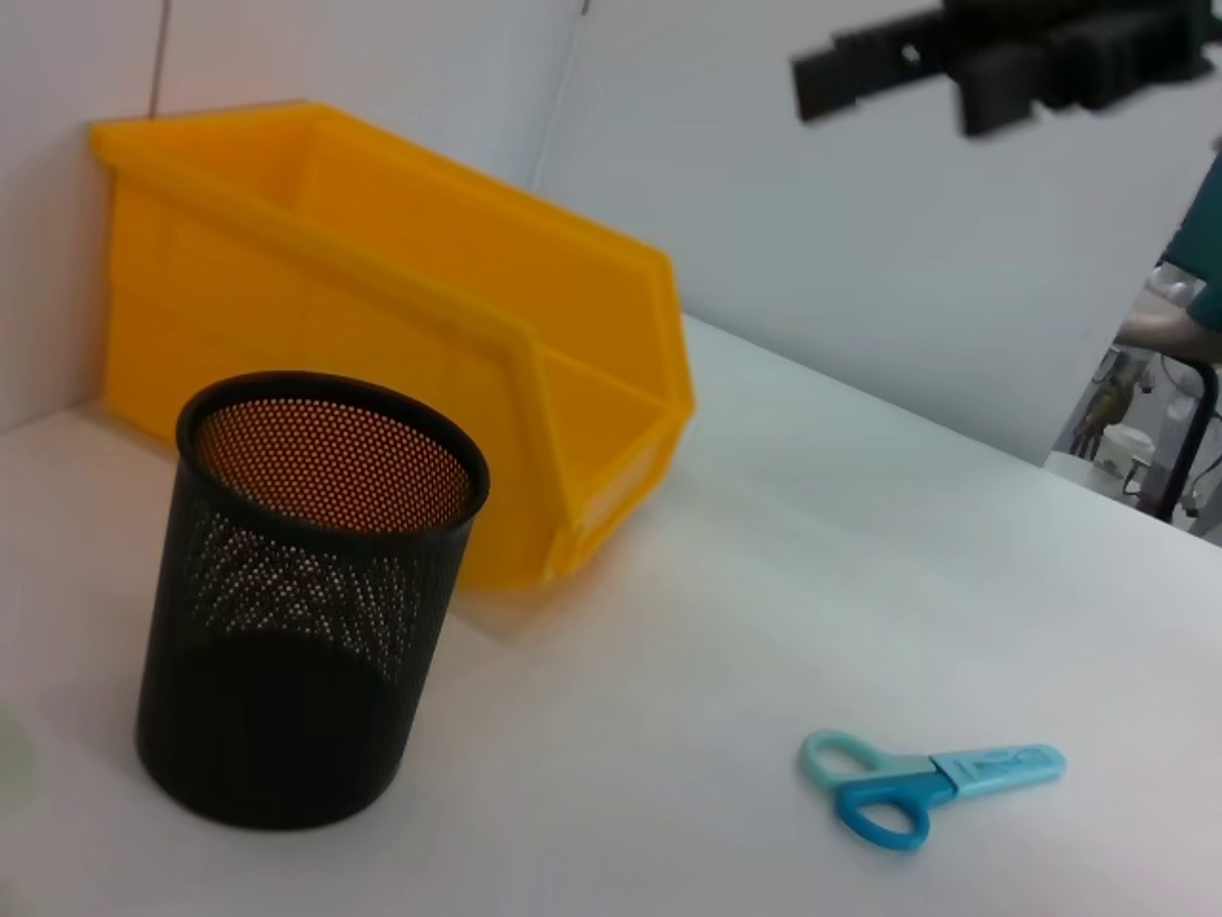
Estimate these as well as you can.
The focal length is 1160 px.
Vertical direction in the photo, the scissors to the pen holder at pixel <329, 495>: up.
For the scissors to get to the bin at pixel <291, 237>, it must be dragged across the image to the left.
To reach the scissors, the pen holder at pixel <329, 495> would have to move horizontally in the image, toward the right.
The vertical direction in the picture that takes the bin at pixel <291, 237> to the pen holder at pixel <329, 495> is down.
